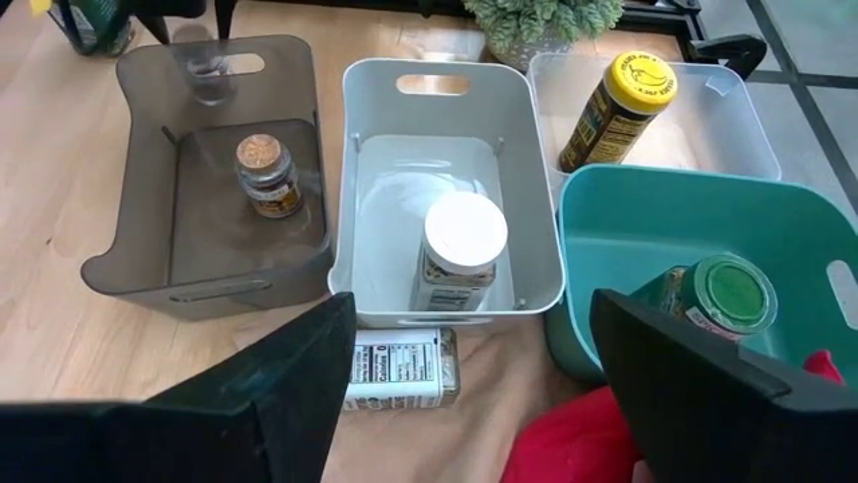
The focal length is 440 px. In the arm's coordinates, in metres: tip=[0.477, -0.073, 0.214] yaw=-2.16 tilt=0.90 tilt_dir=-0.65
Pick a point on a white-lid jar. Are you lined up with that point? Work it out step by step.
White-lid jar: at (465, 222)
Going straight down, the gripper lands at: (419, 430)
Error right in the picture ≈ 0.017 m
Error up in the picture ≈ 0.090 m
Picture right, in the arm's axes = (cos(yaw), sin(yaw)) = (cos(-2.16), sin(-2.16)) = (-0.556, -0.831)
Picture up, in the arm's axes = (-sin(yaw), cos(yaw)) = (0.831, -0.556)
Move = error right · picture right + error up · picture up = 0.017 · (-0.556, -0.831) + 0.090 · (0.831, -0.556) = (0.065, -0.064) m
Goal = tip + move = (0.477, -0.073) + (0.065, -0.064) = (0.542, -0.137) m
Length of the move = √(0.065² + (-0.064)²) = 0.091 m
Lined up (within 0.02 m)? 0.091 ≥ 0.02, so no
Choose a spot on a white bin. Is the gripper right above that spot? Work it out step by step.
White bin: at (433, 145)
Going straight down, the gripper lands at: (419, 430)
Error right in the picture ≈ 0.008 m
Error up in the picture ≈ 0.236 m
Picture right, in the arm's axes = (cos(yaw), sin(yaw)) = (cos(-2.16), sin(-2.16)) = (-0.556, -0.831)
Picture up, in the arm's axes = (-sin(yaw), cos(yaw)) = (0.831, -0.556)
Move = error right · picture right + error up · picture up = 0.008 · (-0.556, -0.831) + 0.236 · (0.831, -0.556) = (0.192, -0.138) m
Goal = tip + move = (0.477, -0.073) + (0.192, -0.138) = (0.669, -0.211) m
Length of the move = √(0.192² + (-0.138)²) = 0.236 m
Lined up (within 0.02 m)? 0.236 ≥ 0.02, so no
